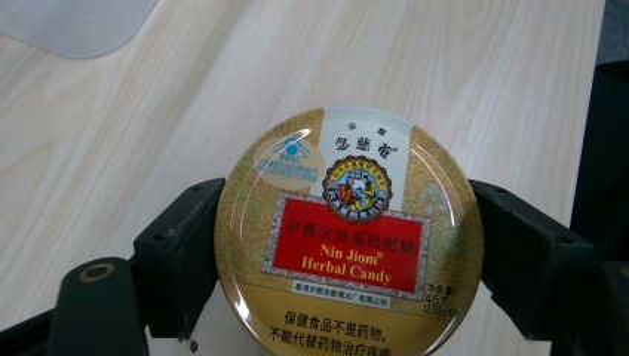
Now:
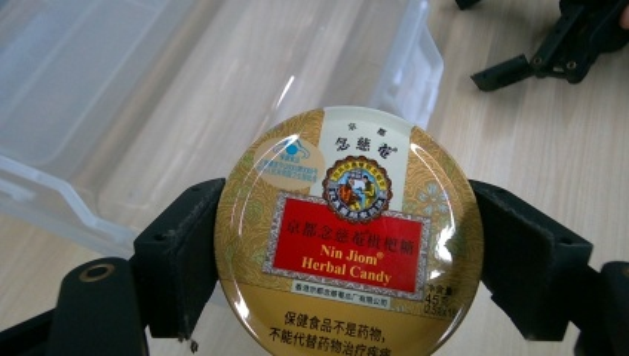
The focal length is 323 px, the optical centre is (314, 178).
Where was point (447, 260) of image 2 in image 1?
moved
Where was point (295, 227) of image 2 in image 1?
moved
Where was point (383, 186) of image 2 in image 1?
moved
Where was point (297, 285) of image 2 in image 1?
moved
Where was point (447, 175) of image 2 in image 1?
moved
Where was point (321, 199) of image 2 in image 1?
moved
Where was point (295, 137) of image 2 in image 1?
moved
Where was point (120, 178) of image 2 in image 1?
out of view
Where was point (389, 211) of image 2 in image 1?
moved
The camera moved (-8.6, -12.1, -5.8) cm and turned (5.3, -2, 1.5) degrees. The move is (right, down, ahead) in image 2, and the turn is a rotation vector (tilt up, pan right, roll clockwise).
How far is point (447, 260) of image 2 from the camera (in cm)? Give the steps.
In image 1: it moved, so can't triangulate
Estimated depth ≈ 7.9 cm
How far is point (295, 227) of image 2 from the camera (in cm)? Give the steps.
In image 1: it moved, so can't triangulate
Estimated depth ≈ 8.0 cm
